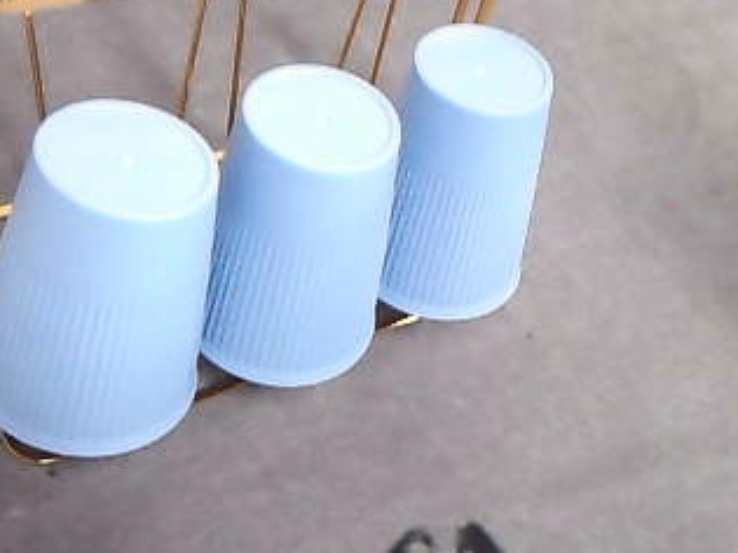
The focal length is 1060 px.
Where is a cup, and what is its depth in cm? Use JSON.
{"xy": [83, 357], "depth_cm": 35.2}
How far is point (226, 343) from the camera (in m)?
0.408
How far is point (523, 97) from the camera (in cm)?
41.6
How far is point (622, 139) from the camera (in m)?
0.663
